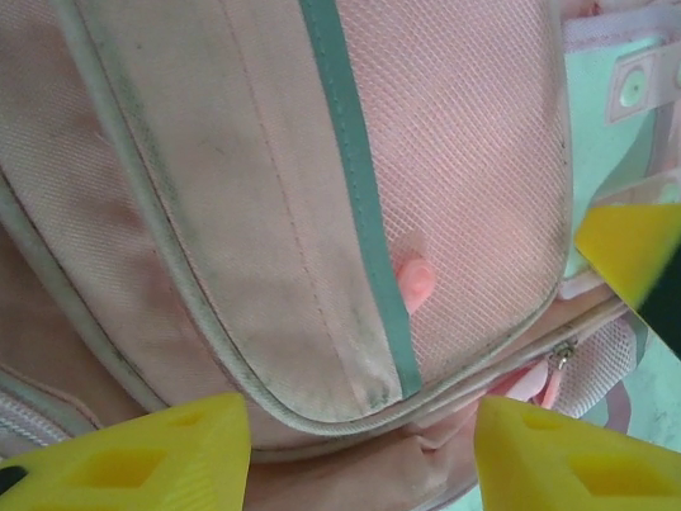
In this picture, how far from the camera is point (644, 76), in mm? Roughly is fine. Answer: About 197 mm.
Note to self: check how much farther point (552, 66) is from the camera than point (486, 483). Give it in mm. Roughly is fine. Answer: About 82 mm.
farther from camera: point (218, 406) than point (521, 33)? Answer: Nope.
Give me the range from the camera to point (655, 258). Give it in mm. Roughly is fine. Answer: About 150 mm.
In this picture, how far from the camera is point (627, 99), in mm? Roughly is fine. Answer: About 196 mm.
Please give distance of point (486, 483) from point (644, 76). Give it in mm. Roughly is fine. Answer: About 185 mm.
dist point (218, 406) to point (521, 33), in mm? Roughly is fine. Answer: About 147 mm.
